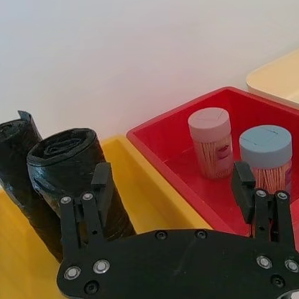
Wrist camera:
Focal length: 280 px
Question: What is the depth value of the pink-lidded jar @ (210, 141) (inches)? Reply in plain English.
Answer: 12.7 inches from the camera.

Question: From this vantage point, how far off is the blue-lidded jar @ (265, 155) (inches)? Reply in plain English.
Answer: 9.8 inches.

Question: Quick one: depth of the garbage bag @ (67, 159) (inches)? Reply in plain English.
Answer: The depth is 7.0 inches.

